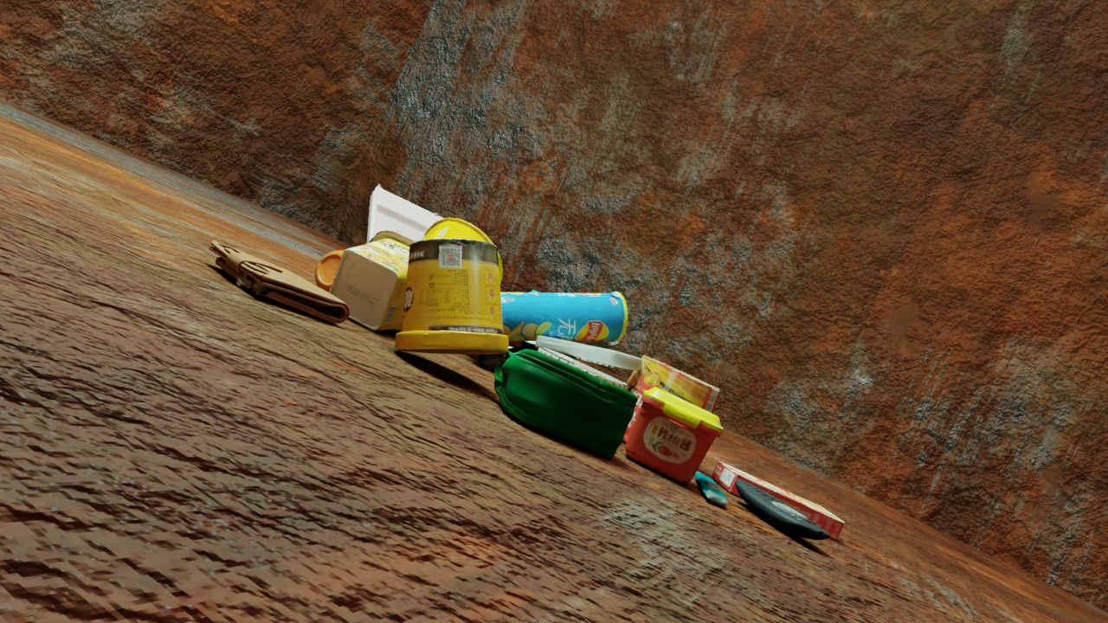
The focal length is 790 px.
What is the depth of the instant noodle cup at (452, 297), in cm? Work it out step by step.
Endpoints: (452, 239), (452, 353)
Physical size ≈ 12.1 cm
Size in the image = 353 - 239 = 114 px
Depth = focal length * physical size / size in the image = 790 * 12.1 / 114 = 83.9 cm
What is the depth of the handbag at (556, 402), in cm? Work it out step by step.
Endpoints: (494, 370), (626, 429)
Physical size ≈ 14.3 cm
Size in the image = sqrt((626 - 494)^2 + (429 - 370)^2) = 145 px
Depth = focal length * physical size / size in the image = 790 * 14.3 / 145 = 77.9 cm
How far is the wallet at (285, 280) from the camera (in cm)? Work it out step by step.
Endpoints: (216, 260), (349, 314)
Physical size ≈ 14.8 cm
Size in the image = sqrt((349 - 216)^2 + (314 - 260)^2) = 144 px
Depth = focal length * physical size / size in the image = 790 * 14.8 / 144 = 81.2 cm
